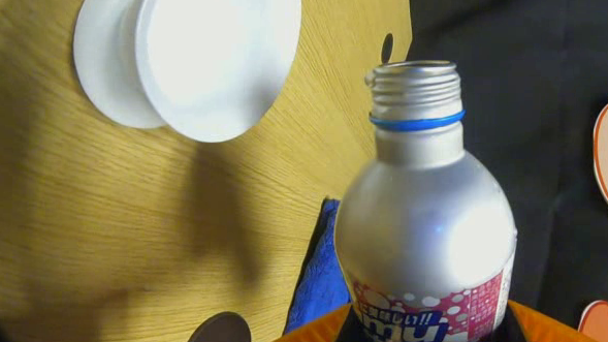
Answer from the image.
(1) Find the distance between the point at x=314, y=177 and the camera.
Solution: 38.2 centimeters
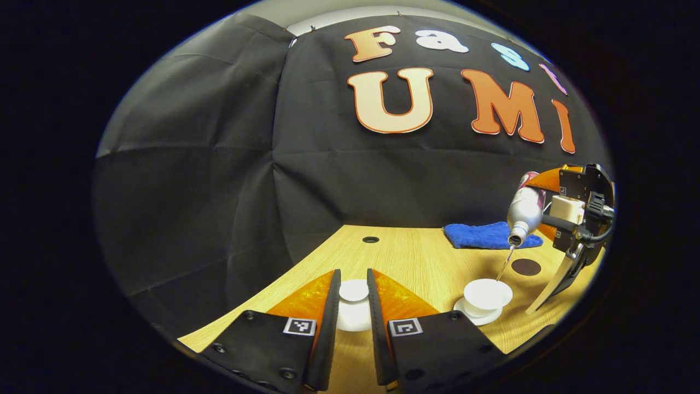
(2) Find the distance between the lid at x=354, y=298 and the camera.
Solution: 10.6 centimeters
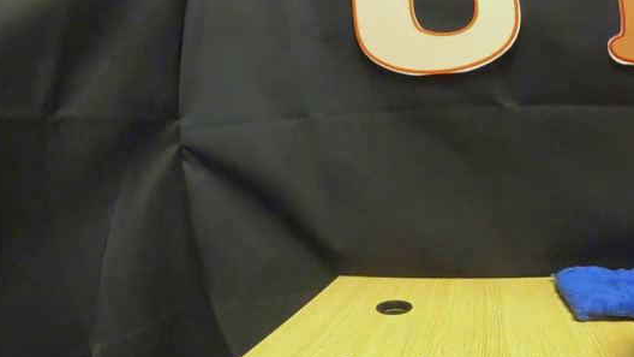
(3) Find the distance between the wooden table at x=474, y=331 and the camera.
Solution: 43.9 centimeters
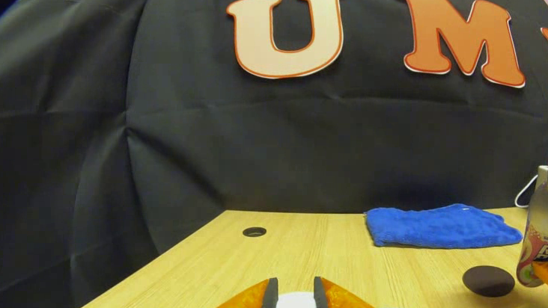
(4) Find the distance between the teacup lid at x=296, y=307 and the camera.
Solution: 10.2 centimeters
